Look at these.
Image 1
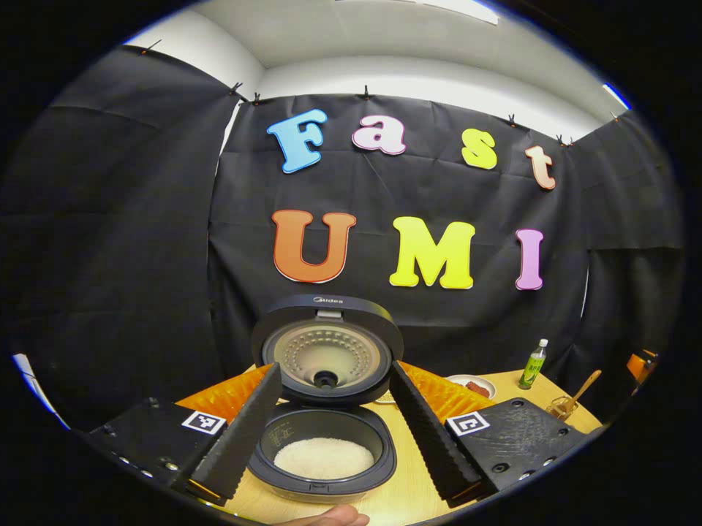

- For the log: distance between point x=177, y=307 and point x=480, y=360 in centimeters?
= 121.9
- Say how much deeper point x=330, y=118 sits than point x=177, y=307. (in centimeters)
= 18.3
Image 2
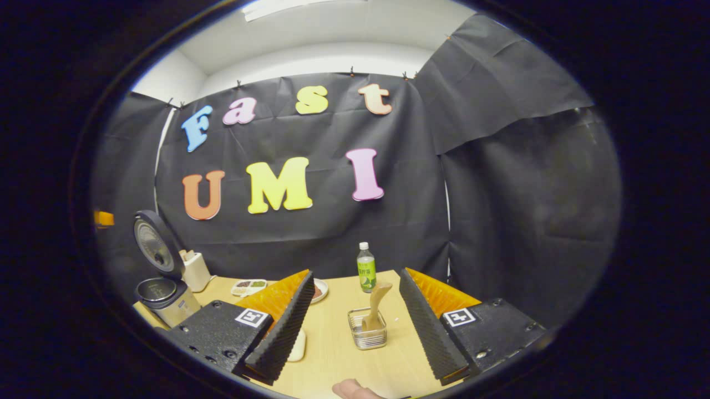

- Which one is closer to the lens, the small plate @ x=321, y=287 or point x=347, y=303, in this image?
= point x=347, y=303
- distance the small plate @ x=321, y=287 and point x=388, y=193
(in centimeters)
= 61.7
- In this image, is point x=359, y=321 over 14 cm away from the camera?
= yes
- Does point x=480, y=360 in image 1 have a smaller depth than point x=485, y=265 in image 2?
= no
